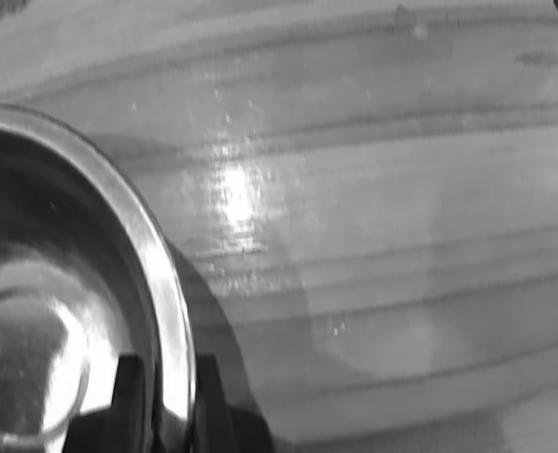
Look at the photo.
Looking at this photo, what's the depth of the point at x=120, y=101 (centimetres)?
17.8

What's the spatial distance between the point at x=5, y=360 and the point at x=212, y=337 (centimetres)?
7.3

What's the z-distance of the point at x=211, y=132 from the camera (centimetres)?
17.3

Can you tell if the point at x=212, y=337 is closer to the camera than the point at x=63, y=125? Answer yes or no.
no

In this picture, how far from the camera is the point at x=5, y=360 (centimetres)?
15.1

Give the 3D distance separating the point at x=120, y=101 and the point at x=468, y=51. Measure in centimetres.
13.4

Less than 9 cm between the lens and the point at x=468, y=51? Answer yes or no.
no

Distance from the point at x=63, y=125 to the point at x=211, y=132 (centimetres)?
6.3

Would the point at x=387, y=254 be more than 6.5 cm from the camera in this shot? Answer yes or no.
yes

